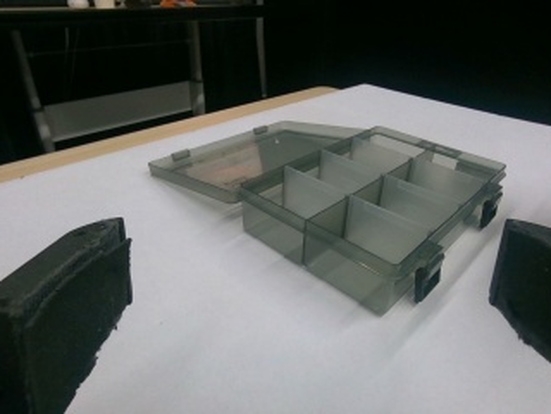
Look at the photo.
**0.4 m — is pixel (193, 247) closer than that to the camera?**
Yes.

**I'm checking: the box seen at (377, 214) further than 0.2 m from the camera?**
Yes.

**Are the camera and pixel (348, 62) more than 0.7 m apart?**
Yes.

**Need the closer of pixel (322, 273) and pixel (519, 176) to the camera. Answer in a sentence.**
Pixel (322, 273) is nearer the lens.

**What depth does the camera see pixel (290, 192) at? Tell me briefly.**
Somewhere near 0.307 m.

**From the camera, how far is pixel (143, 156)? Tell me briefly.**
Roughly 0.411 m.

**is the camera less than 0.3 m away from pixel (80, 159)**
No.

